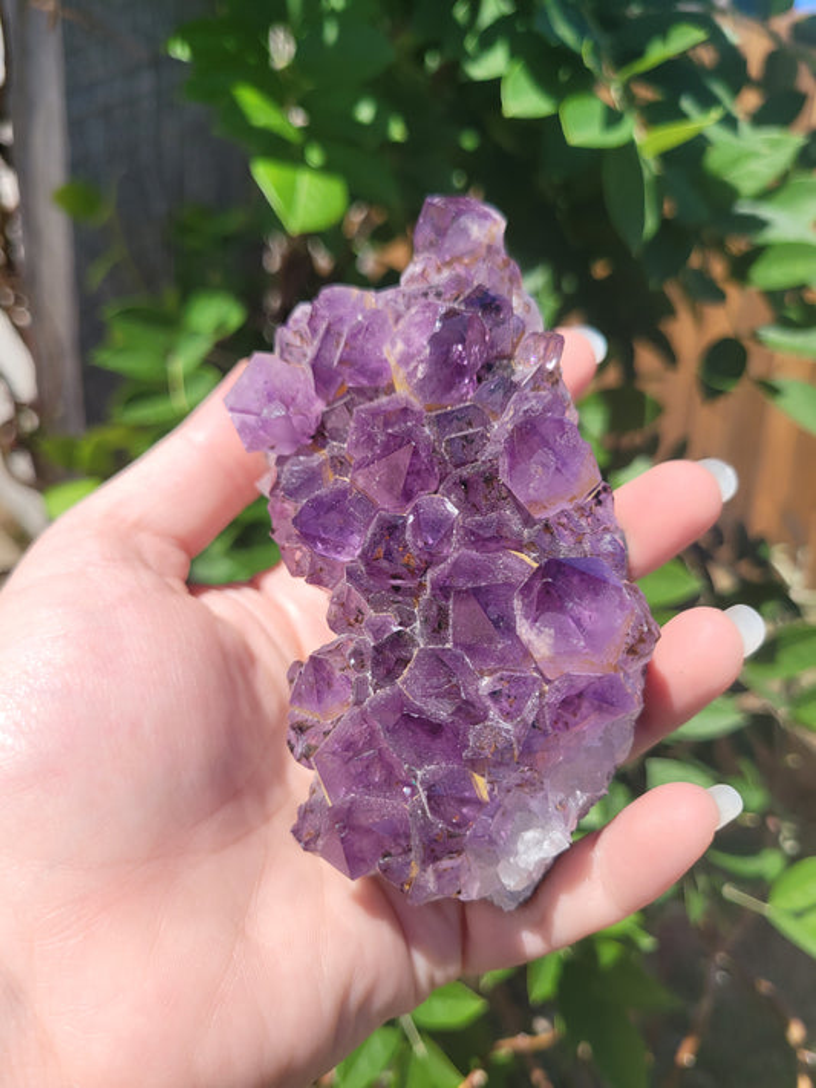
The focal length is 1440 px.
Prompt: How wide does the green leaf at pixel 629,195 measure?
A. 32 millimetres
B. 106 millimetres
C. 17 millimetres
D. 58 millimetres
Response: C

